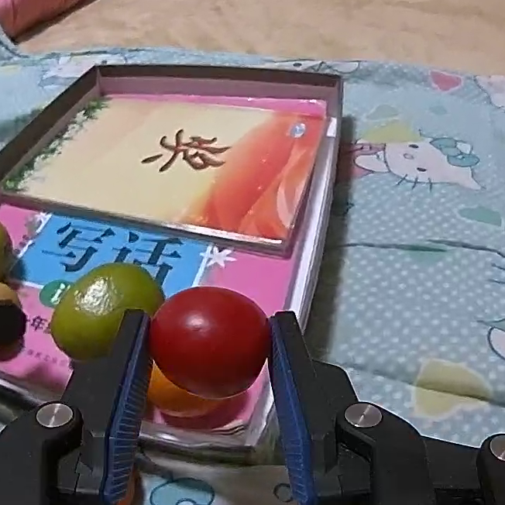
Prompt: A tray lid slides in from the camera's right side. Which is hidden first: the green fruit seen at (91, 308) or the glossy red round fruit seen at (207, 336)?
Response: The glossy red round fruit.

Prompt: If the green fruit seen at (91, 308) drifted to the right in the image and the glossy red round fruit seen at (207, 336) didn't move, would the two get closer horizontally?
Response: Yes.

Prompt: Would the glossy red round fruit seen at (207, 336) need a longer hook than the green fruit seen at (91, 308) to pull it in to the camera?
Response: No.

